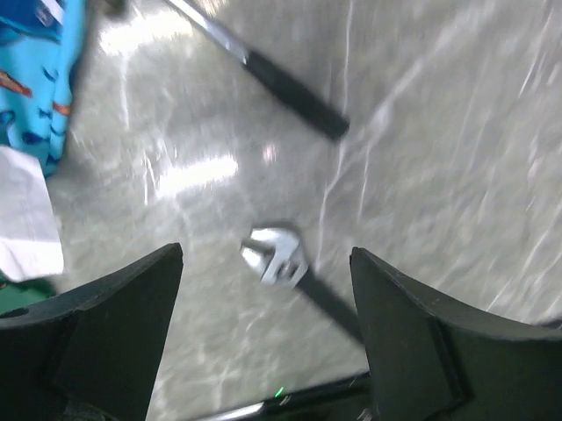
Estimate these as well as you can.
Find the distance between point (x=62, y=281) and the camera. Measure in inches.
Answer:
10.7
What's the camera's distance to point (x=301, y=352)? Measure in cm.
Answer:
33.9
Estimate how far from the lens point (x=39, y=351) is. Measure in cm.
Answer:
6.2
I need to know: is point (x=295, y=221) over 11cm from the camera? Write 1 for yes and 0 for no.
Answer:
1
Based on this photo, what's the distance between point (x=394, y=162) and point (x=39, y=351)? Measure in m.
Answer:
0.239
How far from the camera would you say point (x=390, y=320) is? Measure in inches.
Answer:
3.9
